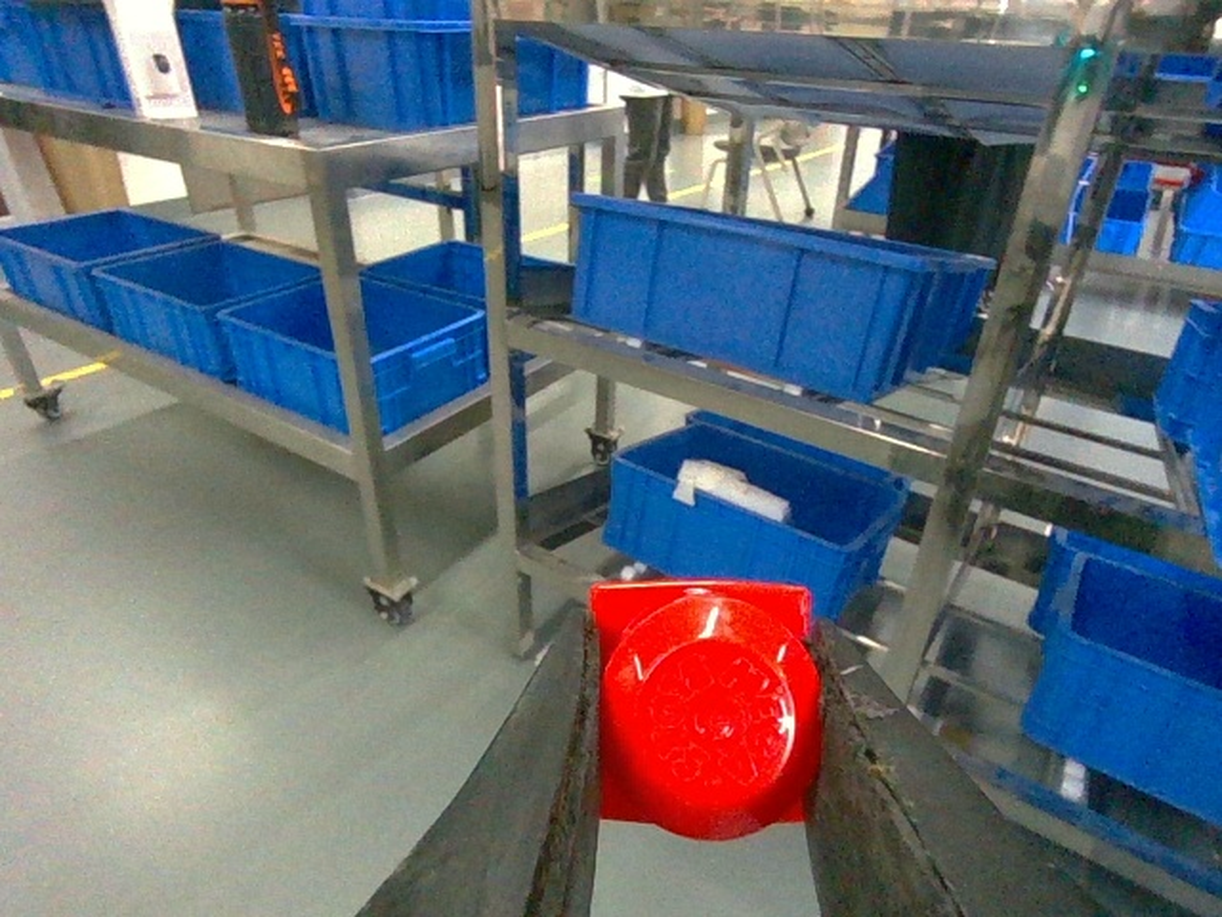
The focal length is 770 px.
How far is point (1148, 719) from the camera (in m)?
0.94
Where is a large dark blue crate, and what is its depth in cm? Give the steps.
Pixel: (846, 314)
Opposite edges: (760, 370), (785, 225)
Span in the image = √((785 - 760)² + (370 - 225)²) = 147 px
Physical span ≈ 17.6 cm
Depth = focal length · physical span / span in the image = 770 · 17.6 / 147 = 92.2 cm
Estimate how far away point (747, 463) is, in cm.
151.4
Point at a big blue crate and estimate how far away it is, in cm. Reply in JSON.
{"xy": [426, 339], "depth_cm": 142.5}
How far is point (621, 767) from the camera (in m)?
0.09
